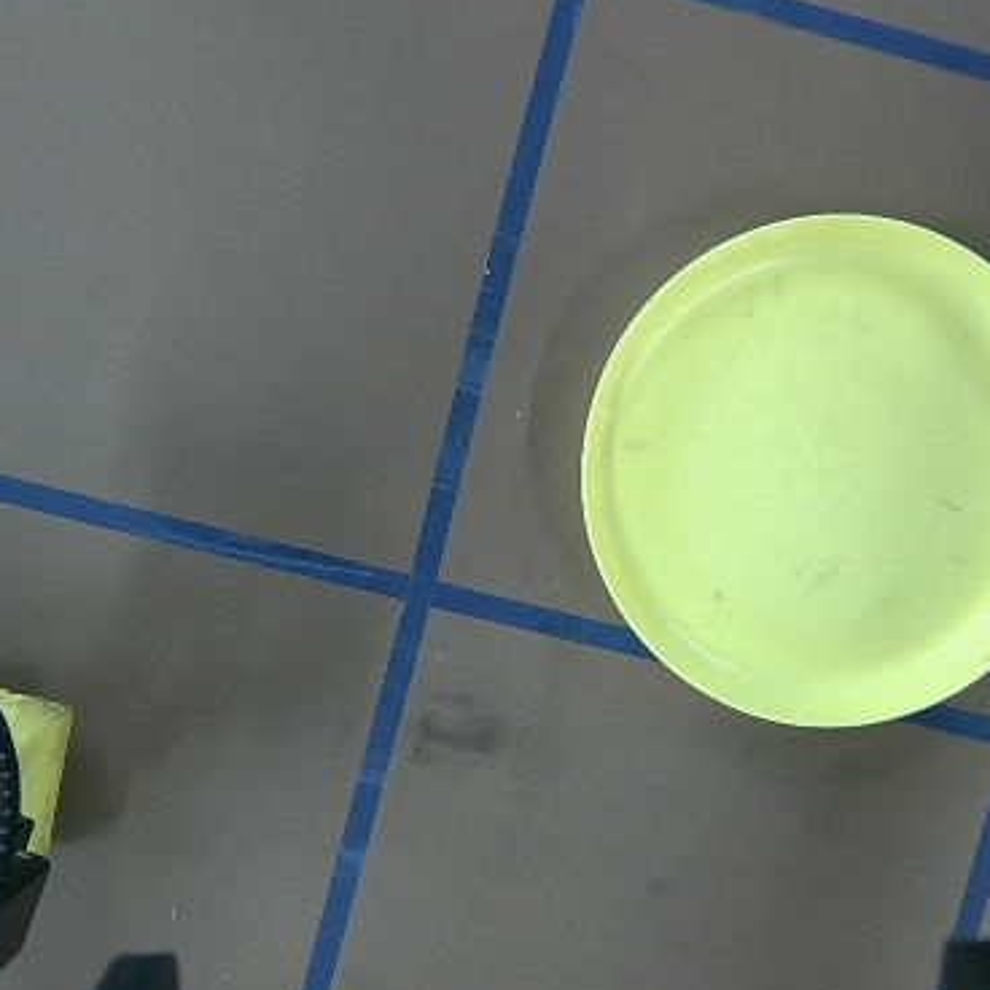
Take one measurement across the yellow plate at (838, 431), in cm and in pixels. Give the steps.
True size ≈ 18.4 cm
Edge pixels: (833, 216), (833, 725)
Size in the image = 725 − 216 = 509 px
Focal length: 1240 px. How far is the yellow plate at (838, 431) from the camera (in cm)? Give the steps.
Distance from the camera = focal length × true size ÷ size in the image = 1240 × 18.4 ÷ 509 = 44.8 cm
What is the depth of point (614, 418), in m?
0.453
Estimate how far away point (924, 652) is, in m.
0.463
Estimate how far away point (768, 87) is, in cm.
45.2
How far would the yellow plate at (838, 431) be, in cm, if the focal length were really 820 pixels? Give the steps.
Distance from the camera = focal length × true size ÷ size in the image = 820 × 18.4 ÷ 509 = 29.6 cm
